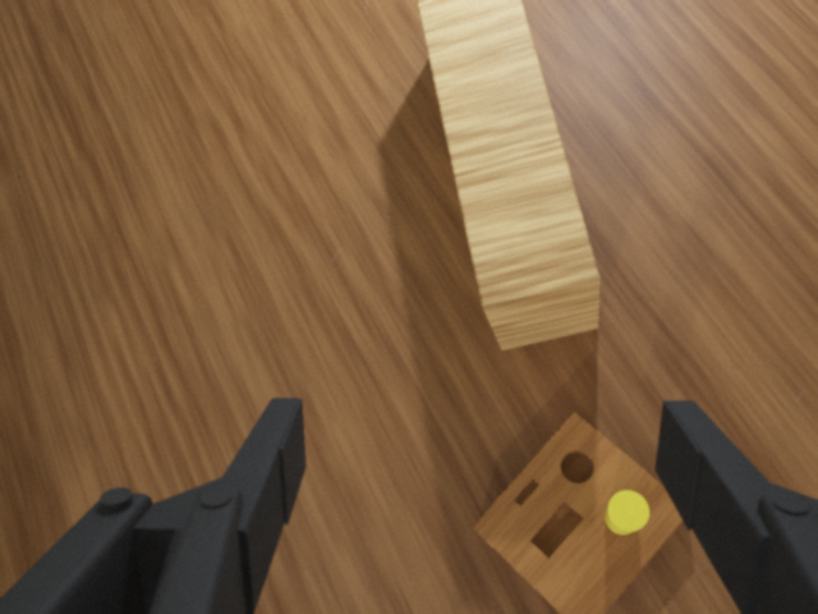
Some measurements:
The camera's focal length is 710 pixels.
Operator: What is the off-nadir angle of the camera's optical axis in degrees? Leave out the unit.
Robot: 23
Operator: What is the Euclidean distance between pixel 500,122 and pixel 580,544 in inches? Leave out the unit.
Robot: 8
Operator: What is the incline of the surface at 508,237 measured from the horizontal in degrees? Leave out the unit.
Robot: 0
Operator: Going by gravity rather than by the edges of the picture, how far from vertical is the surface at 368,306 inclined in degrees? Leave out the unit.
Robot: 90
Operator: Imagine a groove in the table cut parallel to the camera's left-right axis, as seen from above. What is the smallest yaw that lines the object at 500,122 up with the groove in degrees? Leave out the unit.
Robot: 81
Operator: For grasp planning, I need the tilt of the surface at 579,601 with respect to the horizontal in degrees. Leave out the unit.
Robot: 0
